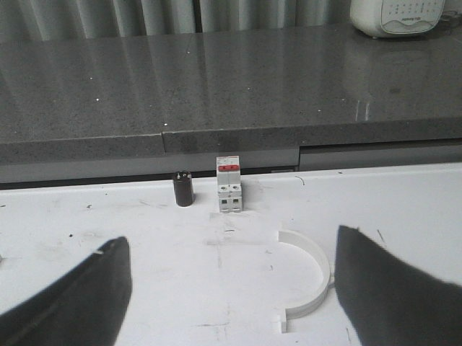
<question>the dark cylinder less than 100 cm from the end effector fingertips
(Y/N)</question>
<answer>Y.</answer>
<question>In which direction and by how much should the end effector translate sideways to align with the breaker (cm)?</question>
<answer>0.6 cm left.</answer>
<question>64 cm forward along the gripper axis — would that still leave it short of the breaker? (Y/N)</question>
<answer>N.</answer>
